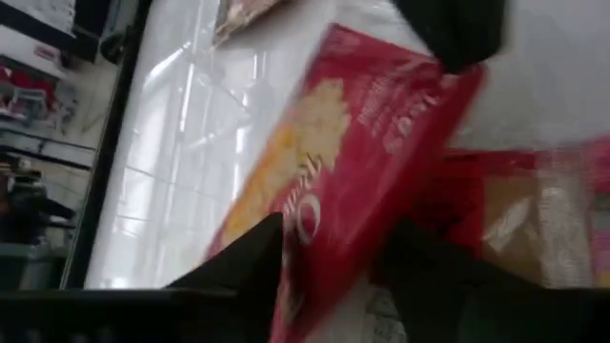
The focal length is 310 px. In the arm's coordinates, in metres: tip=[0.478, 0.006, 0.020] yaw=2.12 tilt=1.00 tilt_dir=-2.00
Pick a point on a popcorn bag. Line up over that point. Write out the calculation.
Popcorn bag: pixel (362, 162)
Where the gripper would land: (336, 228)
Error right in the picture ≈ 0.025 m
Error up in the picture ≈ 0.010 m
Picture right, in the arm's axes = (cos(yaw), sin(yaw)) = (cos(2.12), sin(2.12)) = (-0.522, 0.853)
Picture up, in the arm's axes = (-sin(yaw), cos(yaw)) = (-0.853, -0.522)
Move = error right × picture right + error up × picture up = 0.025 × (-0.522, 0.853) + 0.010 × (-0.853, -0.522) = (-0.022, 0.016) m
Goal = tip + move = (0.478, 0.006) + (-0.022, 0.016) = (0.456, 0.022) m
Distance to move = √((-0.022)² + 0.016²) = 0.027 m
Lined up already (within 0.02 m)? 0.027 ≥ 0.02, so no
